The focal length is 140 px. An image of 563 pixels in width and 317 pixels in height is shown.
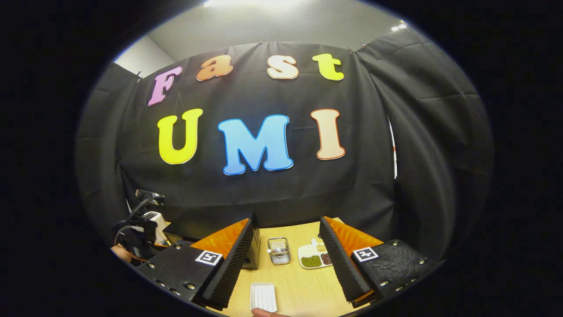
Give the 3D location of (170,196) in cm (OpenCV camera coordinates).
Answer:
(-62.7, 21.8, 58.9)

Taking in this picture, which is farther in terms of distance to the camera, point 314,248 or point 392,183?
point 392,183

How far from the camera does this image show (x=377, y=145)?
0.688 m

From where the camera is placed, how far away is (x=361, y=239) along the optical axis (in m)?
0.088

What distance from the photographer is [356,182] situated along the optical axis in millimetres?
692

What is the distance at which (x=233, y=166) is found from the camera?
0.631 m

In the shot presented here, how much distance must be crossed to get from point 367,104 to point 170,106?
1171 mm

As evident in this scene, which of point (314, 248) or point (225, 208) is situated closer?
point (314, 248)

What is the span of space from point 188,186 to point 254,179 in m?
0.360

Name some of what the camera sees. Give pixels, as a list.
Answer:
- white rectangular dish (263, 297)
- small wire basket (279, 251)

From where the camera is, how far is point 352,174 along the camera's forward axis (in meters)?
0.692

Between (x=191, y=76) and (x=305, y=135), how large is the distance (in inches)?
31.91

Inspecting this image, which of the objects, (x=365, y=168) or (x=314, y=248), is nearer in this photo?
(x=314, y=248)

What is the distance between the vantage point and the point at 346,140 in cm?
68.8

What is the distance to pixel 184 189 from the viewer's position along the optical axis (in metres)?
0.600

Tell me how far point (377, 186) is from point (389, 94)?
0.655 metres

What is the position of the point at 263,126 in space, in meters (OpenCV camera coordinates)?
(-0.088, -0.188, 0.641)

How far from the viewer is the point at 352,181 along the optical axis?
0.693 metres
